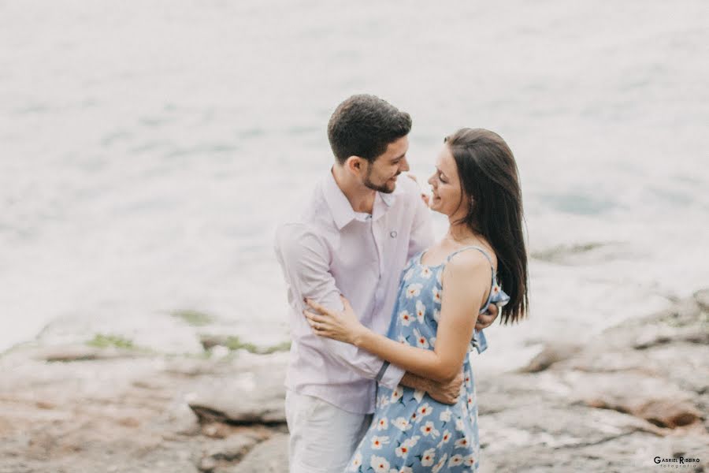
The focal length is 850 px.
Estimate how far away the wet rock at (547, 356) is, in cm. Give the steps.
Edge pixels: (519, 372), (576, 344)
Physical span ≈ 35.2 cm
Span in the image = sqrt((576 - 519)^2 + (372 - 344)^2) = 64 px
Depth = focal length * physical span / span in the image = 850 * 35.2 / 64 = 467.5 cm
